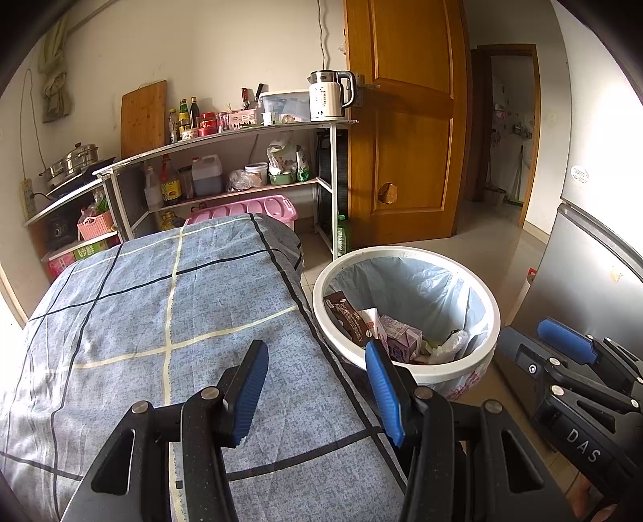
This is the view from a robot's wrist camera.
Depth to the blue checked cloth at (133,321), please. 0.259 m
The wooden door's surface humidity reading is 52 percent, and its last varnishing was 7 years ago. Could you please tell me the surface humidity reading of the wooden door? The wooden door's surface humidity reading is 52 percent.
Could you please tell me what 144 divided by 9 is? 144 divided by 9 is 16.
How far does the white trash bin at (492,305) lie from the point of view of this shot? 0.259 m
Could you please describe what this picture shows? A robot's grippers reach over a table with a blue-grey checked cloth, beside a lined white bin holding wrappers, in a kitchen with metal shelves, an open wooden door and a silver fridge.
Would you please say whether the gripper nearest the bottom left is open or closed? It is open.
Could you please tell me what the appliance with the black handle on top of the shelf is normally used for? Boiling water
